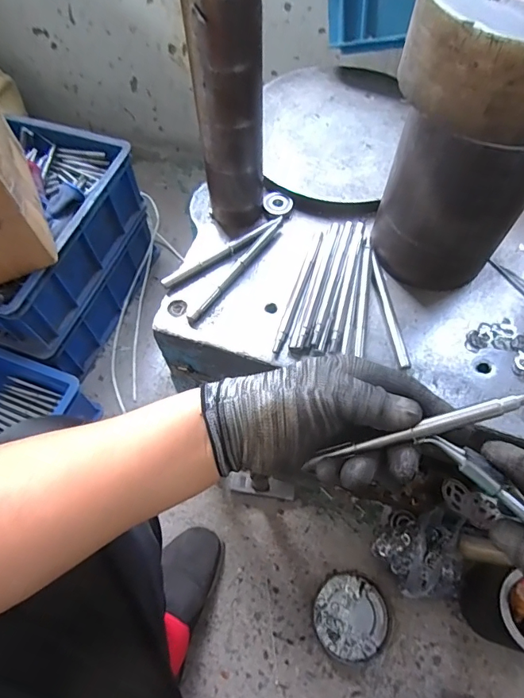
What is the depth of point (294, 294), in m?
0.480
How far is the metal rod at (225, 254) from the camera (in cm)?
50.7
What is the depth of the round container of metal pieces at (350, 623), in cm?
72.4
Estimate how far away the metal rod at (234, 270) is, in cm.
50.0
